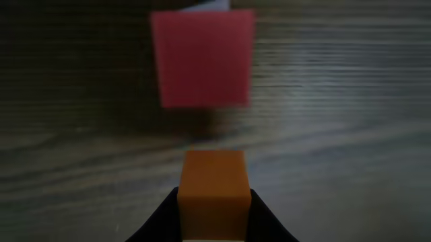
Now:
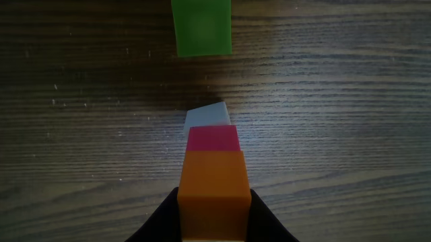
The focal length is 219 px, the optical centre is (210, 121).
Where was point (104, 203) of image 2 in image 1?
[58, 166]
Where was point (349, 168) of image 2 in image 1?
[389, 116]
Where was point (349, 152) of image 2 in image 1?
[391, 92]
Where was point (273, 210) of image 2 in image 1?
[285, 177]
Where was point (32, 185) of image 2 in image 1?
out of view
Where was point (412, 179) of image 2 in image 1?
out of view
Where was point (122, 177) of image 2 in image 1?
[79, 125]
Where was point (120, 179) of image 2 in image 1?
[78, 129]
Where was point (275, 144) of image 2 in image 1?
[291, 76]
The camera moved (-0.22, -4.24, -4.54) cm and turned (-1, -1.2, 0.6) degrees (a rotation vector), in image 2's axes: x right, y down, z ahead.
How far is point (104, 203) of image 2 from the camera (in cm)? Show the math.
In image 1: (58, 166)
Lens distortion: small
Without the rotation = (58, 166) rotated by (1, 1.2, -0.6) degrees = (66, 163)
Shift in y = 163 - 203 = -40 px
Pixels from centre = 163 - 121 = 42 px
Depth = (focal length * move down - pixels from centre * move ahead) / shift = (219 * (-4.24) - 42 * (-4.54)) / (-40) = (-928.56 - (-190.68)) / (-40) = -737.88 / (-40) = 18.4 cm
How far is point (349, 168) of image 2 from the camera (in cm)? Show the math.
In image 1: (389, 116)
Lens distortion: small
Without the rotation = (389, 116) rotated by (1, 1.2, -0.6) degrees = (397, 110)
Shift in y = 110 - 168 = -58 px
Pixels from centre = 110 - 121 = -11 px
Depth = (focal length * move down - pixels from centre * move ahead) / shift = (219 * (-4.24) - (-11) * (-4.54)) / (-58) = (-928.56 - 49.94) / (-58) = -978.5 / (-58) = 16.9 cm
